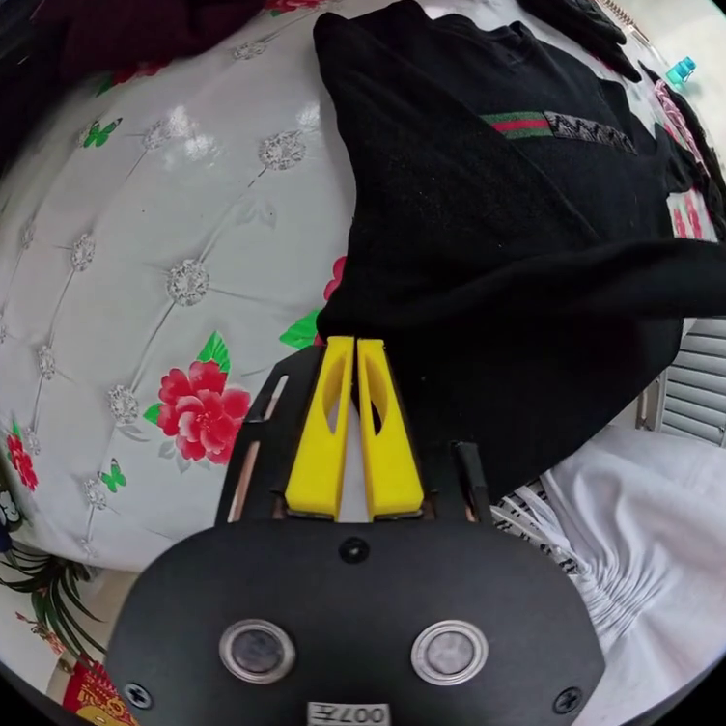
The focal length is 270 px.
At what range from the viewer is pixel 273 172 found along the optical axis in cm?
18.0

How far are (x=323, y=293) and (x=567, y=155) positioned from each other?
31.8cm

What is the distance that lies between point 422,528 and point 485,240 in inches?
8.75

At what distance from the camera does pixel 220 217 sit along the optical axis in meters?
0.182

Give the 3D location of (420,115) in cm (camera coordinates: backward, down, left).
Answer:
(-16.9, -21.1, -5.1)

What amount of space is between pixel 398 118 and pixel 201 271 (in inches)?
8.20

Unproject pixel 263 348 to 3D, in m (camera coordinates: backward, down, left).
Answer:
(-0.204, -0.011, 0.078)

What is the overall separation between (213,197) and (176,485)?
261 millimetres

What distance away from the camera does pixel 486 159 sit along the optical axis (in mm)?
181

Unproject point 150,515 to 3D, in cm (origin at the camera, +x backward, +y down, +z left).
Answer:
(-20.9, 16.6, 22.2)

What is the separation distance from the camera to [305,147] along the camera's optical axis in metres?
0.179

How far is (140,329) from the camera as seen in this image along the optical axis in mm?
187

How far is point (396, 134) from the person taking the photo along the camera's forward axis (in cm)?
17.0

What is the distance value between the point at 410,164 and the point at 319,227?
3.54 inches

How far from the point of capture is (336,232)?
196 millimetres

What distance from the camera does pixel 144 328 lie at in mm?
188

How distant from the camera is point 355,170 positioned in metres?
0.184

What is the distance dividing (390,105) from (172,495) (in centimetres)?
40.8
